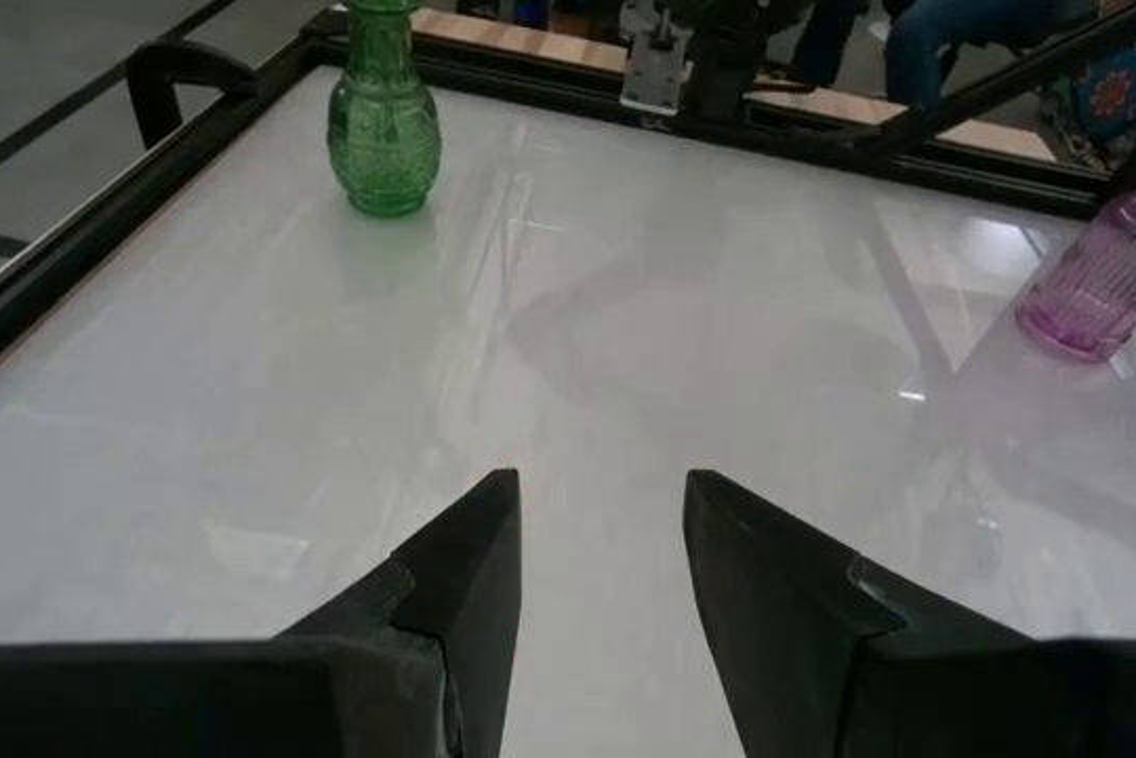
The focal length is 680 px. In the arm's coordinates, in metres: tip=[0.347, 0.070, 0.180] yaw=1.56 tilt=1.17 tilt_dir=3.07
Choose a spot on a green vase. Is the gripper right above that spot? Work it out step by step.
Green vase: pixel (381, 137)
Spot straight below the gripper: below the picture
Error right in the picture ~ -0.098 m
Error up in the picture ~ 0.348 m
Picture right, in the arm's axes = (cos(yaw), sin(yaw)) = (cos(1.56), sin(1.56)) = (0.011, 1.000)
Picture up, in the arm's axes = (-sin(yaw), cos(yaw)) = (-1.000, 0.011)
Move = error right * picture right + error up * picture up = -0.098 * (0.011, 1.000) + 0.348 * (-1.000, 0.011) = (-0.349, -0.094) m
Goal = tip + move = (0.347, 0.070) + (-0.349, -0.094) = (-0.002, -0.024) m
Length of the move = sqrt((-0.349)**2 + (-0.094)**2) = 0.361 m
Lined up (within 0.02 m)? 0.361 >= 0.02, so no
